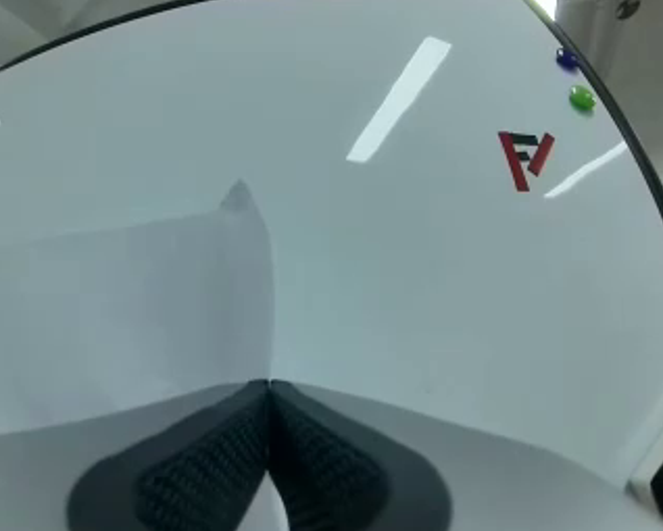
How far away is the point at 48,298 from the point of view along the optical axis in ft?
0.637

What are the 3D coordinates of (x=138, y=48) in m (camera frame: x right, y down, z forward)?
(-0.239, -0.278, 0.296)

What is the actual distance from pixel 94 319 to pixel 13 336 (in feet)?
0.304

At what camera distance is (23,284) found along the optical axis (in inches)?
7.74

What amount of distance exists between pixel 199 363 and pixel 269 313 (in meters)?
0.056

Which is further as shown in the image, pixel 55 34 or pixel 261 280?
pixel 55 34

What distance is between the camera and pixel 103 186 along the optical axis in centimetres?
22.9

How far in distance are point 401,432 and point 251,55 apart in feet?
1.174

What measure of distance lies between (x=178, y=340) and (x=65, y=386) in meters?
0.102

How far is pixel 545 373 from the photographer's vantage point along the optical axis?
0.192m

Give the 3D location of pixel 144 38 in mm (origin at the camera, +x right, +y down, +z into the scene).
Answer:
(-238, -302, 304)

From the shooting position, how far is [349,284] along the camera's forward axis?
0.685 feet

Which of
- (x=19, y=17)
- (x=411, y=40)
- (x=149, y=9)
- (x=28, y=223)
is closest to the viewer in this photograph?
(x=28, y=223)

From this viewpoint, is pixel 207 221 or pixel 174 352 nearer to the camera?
pixel 174 352

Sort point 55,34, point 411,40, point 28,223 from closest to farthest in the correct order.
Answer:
1. point 28,223
2. point 411,40
3. point 55,34

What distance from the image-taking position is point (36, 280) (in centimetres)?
19.8

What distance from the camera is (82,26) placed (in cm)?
180.6

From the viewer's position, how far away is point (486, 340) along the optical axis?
19.9 cm

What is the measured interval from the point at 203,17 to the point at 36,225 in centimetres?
33.2

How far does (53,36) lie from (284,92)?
333.4 centimetres

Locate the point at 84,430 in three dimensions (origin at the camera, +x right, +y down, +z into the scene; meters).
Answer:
(-0.163, 0.121, 0.167)

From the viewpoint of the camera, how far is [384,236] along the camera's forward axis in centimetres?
21.9

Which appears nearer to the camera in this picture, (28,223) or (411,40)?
(28,223)
